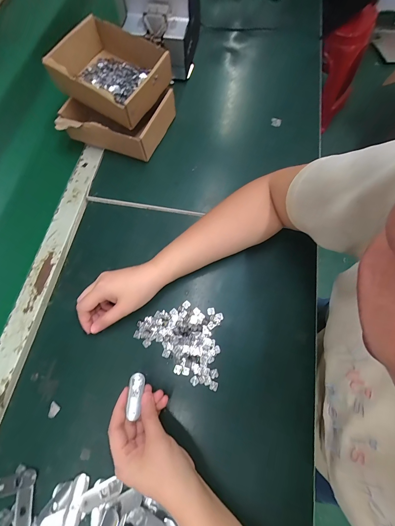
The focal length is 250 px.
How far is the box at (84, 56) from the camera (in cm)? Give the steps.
Edge pixels: (59, 40), (160, 96)
Actual span ~ 20.0 cm
Span in pixels = sqrt((160 - 59)**2 + (96 - 40)**2) = 115 px
Depth = focal length * actual span / span in pixels = 250 * 20.0 / 115 = 43.5 cm
